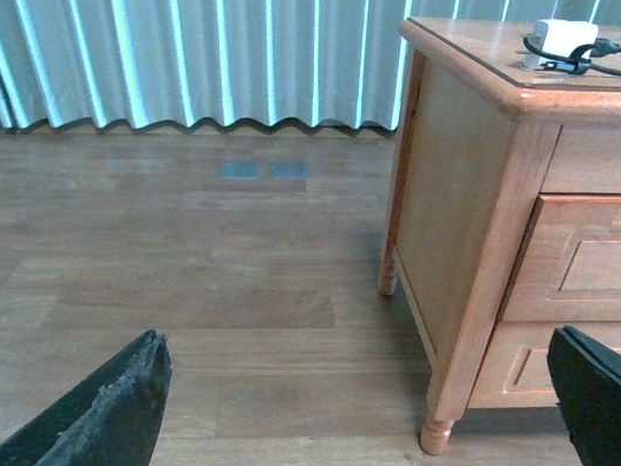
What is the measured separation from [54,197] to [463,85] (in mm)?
1237

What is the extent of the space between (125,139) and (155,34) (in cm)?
39.8

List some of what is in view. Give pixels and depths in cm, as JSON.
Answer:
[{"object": "charger", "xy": [563, 38], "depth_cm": 44.0}]

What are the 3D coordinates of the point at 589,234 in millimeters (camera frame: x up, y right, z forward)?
(-1, 256, 430)

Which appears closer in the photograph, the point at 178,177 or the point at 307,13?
the point at 178,177

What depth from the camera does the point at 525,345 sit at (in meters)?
0.516

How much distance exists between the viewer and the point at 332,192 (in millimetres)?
1446

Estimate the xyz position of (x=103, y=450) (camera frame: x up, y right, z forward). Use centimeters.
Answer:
(-3.4, -3.2, 7.1)

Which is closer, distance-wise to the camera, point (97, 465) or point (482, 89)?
point (97, 465)

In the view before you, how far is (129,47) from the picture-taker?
1707 millimetres

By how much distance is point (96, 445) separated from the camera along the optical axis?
0.069m

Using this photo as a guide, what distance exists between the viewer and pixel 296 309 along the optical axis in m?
0.952

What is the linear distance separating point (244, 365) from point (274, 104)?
1291 mm

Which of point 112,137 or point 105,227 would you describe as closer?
point 105,227

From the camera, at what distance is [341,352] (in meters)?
0.849

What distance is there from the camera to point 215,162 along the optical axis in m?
1.632

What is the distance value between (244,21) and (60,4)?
61.9 cm

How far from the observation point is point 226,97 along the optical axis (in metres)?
1.832
